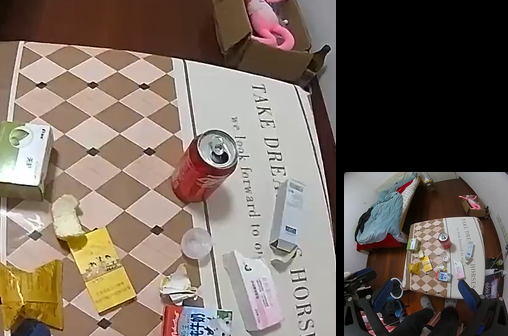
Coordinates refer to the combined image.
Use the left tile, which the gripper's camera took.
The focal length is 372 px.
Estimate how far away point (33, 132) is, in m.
0.426
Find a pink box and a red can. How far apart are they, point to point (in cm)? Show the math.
Pink box: pixel (255, 290), depth ~ 48.7 cm
Red can: pixel (203, 168), depth ~ 43.9 cm
Difference in the image plane ~ 17.2 cm
Depth difference = 48.7 - 43.9 = 4.8 cm
Total distance = sqrt(difference in the image plane**2 + depth difference**2) = sqrt(17.2**2 + 4.8**2) = 17.9 cm
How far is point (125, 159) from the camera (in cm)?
52.1
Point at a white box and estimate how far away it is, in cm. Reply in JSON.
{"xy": [288, 216], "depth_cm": 54.0}
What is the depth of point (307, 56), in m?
1.099
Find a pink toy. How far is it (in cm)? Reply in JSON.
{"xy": [263, 29], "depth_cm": 110.5}
